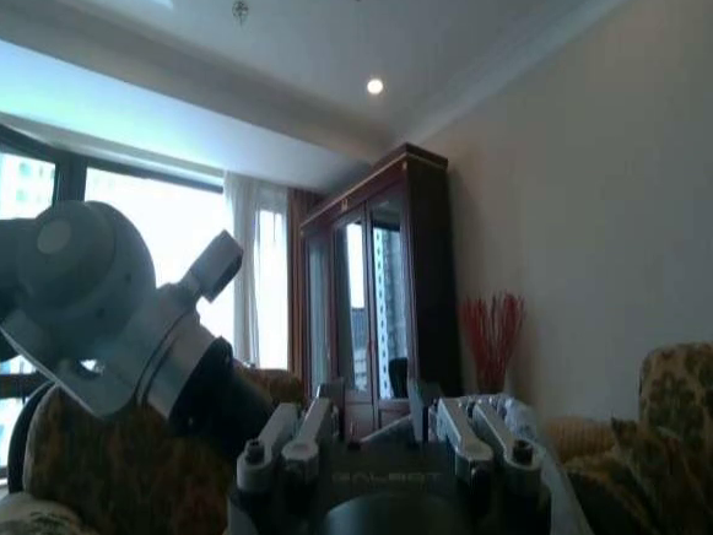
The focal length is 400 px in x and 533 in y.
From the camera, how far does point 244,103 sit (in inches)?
114.99

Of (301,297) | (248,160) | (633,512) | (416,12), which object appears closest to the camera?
(633,512)

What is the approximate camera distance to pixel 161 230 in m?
3.757

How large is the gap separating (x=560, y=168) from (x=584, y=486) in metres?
1.508

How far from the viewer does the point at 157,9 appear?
7.565 feet

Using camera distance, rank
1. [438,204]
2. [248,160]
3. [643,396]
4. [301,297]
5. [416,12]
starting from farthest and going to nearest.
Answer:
[301,297], [248,160], [438,204], [416,12], [643,396]

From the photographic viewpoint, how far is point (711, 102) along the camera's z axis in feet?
5.757

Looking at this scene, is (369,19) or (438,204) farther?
(438,204)

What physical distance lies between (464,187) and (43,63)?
105.28 inches

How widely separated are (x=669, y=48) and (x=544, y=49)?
2.168ft

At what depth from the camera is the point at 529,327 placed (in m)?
2.390

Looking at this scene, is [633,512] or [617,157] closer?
[633,512]

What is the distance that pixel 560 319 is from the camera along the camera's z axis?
2246mm

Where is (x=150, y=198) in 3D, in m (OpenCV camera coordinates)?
(-1.945, -0.490, 3.731)

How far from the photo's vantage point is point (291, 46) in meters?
2.641

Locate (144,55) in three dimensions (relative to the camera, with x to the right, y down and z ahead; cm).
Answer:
(-134.8, -100.7, 250.2)

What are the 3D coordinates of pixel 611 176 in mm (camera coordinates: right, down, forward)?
(1323, -356, 2065)

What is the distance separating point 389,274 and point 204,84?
1.625 m

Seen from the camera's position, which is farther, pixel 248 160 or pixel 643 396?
pixel 248 160

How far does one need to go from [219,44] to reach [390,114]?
4.724 feet

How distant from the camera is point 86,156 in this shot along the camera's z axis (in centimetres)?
345.3

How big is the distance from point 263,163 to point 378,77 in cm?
122.9

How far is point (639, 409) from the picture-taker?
1.621 metres
